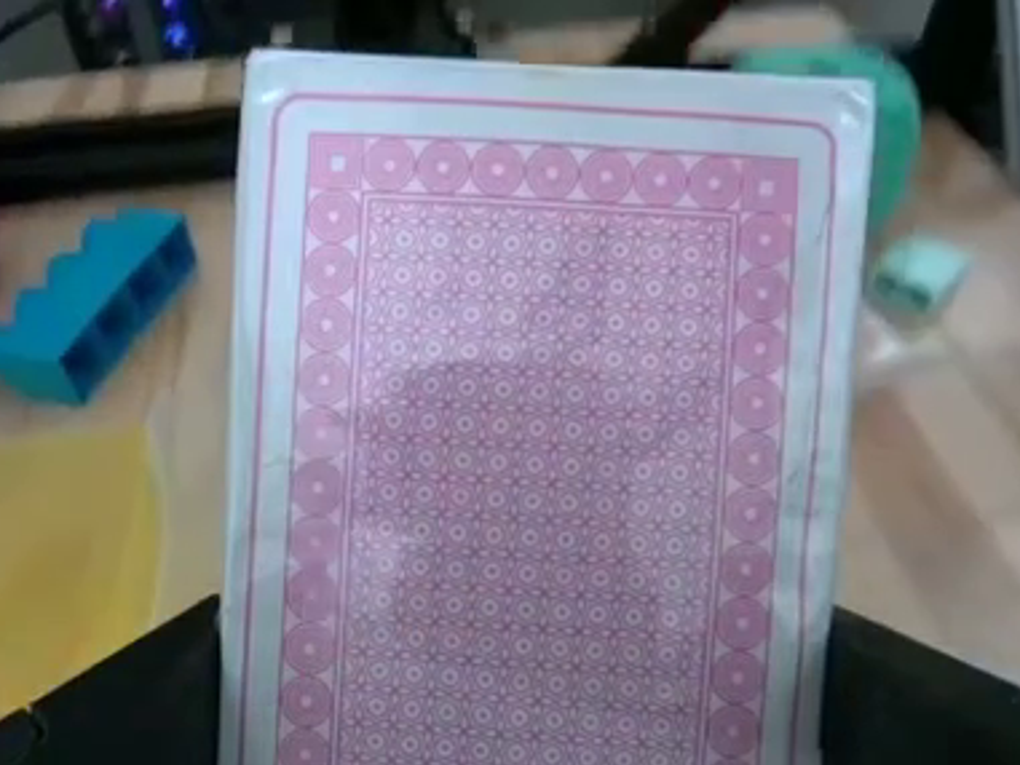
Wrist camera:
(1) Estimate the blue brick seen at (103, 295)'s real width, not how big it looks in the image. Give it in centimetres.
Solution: 6.1
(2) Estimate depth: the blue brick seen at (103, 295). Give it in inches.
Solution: 16.7
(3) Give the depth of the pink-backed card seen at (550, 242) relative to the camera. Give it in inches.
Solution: 3.6
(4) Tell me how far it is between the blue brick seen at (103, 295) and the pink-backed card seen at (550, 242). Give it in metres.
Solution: 0.384
